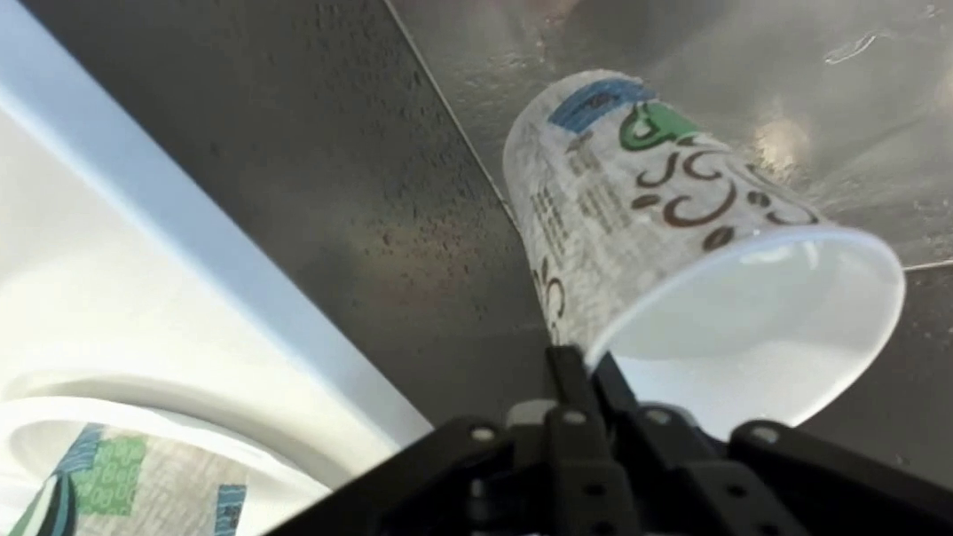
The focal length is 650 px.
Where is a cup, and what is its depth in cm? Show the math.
Position in the image: (733, 347)
Opposite edges: (504, 151), (852, 382)
Size in the image = √((852 - 504)² + (382 - 151)²) = 418 px
True size ≈ 13.0 cm
Depth = focal length × true size / size in the image = 650 × 13.0 / 418 = 20.2 cm
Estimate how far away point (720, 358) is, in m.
0.201
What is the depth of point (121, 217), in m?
0.147
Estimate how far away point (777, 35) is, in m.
0.255
